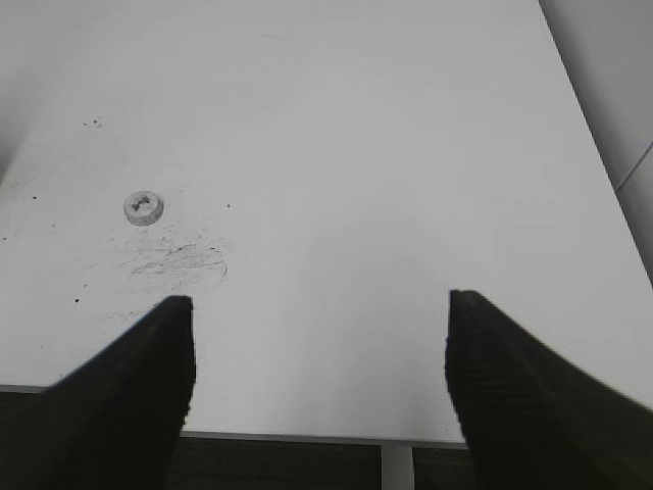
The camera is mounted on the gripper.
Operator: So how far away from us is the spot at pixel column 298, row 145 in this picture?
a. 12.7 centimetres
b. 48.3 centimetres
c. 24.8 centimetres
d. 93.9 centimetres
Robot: b.
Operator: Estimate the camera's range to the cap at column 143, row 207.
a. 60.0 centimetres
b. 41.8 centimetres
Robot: b.
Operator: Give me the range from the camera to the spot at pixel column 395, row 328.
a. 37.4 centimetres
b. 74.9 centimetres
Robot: a.
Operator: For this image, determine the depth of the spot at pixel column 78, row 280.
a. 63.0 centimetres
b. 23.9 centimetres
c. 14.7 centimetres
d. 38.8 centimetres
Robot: d.
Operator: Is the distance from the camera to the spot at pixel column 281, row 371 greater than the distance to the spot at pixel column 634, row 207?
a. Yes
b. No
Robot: b.
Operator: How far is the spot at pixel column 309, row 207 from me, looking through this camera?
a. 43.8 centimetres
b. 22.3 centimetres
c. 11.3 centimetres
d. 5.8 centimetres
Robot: a.
